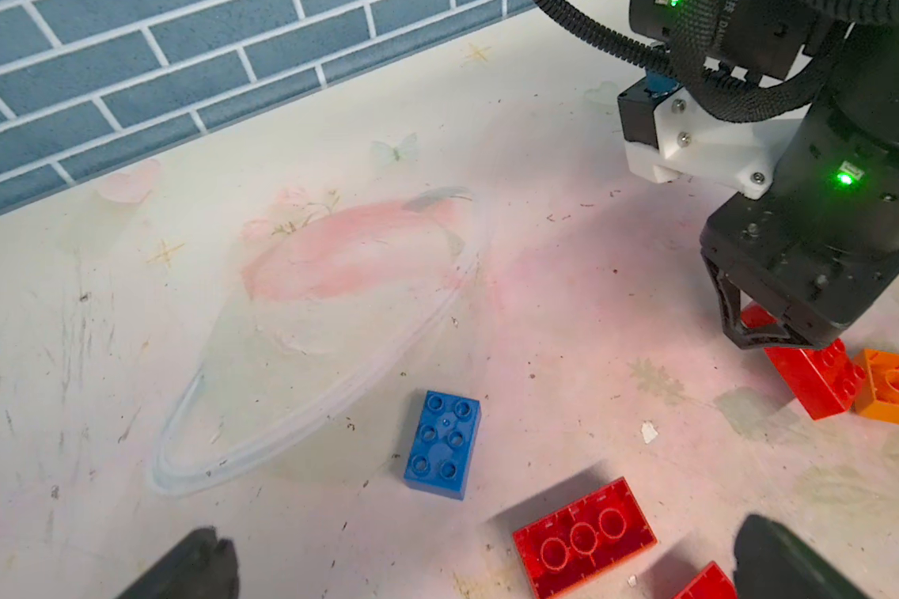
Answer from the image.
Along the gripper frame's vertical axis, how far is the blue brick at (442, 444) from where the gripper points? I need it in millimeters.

142 mm down

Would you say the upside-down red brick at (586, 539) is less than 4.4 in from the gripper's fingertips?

no

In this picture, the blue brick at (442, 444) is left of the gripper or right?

left

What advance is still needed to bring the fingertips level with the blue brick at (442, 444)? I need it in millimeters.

149 mm

